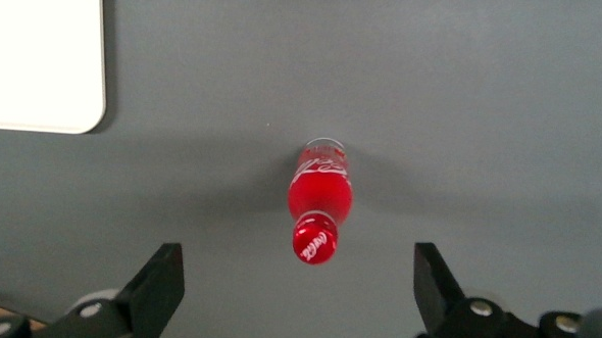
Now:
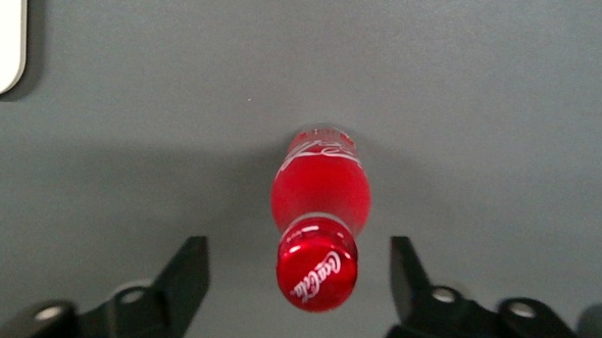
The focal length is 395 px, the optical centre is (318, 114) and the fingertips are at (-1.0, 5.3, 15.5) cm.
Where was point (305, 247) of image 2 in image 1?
[307, 230]
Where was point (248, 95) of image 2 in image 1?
[267, 121]
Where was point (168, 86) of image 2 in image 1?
[208, 116]
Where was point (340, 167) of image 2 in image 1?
[329, 180]
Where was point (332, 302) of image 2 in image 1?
[323, 259]
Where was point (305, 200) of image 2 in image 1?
[307, 203]
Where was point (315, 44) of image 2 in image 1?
[316, 82]
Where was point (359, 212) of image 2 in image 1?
[342, 208]
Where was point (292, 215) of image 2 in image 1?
[300, 212]
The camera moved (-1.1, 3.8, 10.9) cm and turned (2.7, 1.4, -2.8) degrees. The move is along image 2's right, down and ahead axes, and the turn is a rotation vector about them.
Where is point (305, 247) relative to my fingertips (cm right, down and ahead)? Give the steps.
Same point in image 1: (307, 230)
Lens distortion: small, but the shift is too small to rely on once the turn is undone
Depth by eye ~ 13.6 cm
Right of the camera = (x - centre x) * depth / focal length = (305 - 318) * 13.6 / 395 = -0.4 cm
Down from the camera = (y - centre y) * depth / focal length = (247 - 114) * 13.6 / 395 = 4.6 cm
From the fingertips = (right, down, depth) - fingertips = (-0.4, 4.6, 13.6) - (-1.0, 5.3, 15.5) = (0.6, -0.7, -1.9) cm
Would closing now pinch that exact spot? yes
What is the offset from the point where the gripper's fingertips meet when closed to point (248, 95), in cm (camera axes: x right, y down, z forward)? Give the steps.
Same point in image 1: (267, 121)
Lens distortion: small
With the camera's turn undone = (267, 121) rotated by (-2.7, -1.4, 2.8) degrees = (256, 137)
Disparity in y = 137 - 95 = 42 px
Pixels from centre = 137 - 114 = 23 px
Depth = (focal length * move down - pixels from centre * move ahead) / disparity = (395 * 3.8 - 23 * 10.9) / 42 = (1501 - 250.7) / 42 = 1250.3 / 42 = 29.8 cm
Right of the camera = (x - centre x) * depth / focal length = (248 - 318) * 29.8 / 395 = -5.3 cm
Down from the camera = (y - centre y) * depth / focal length = (95 - 114) * 29.8 / 395 = -1.4 cm
From the fingertips = (right, down, depth) - fingertips = (-5.3, -1.4, 29.8) - (-1.0, 5.3, 15.5) = (-4.3, -6.7, 14.3) cm
Would closing now pinch that exact spot? no
